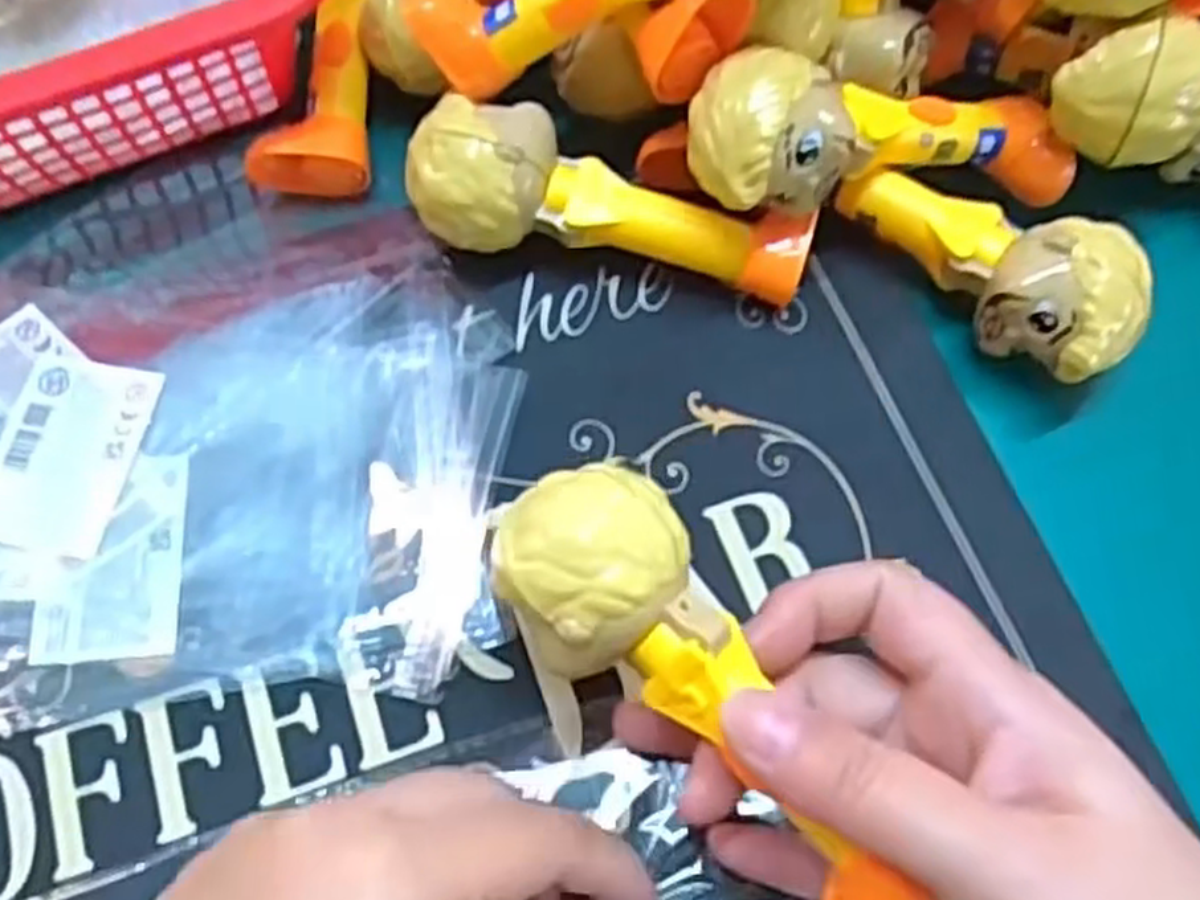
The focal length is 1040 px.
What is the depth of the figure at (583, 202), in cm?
31.8
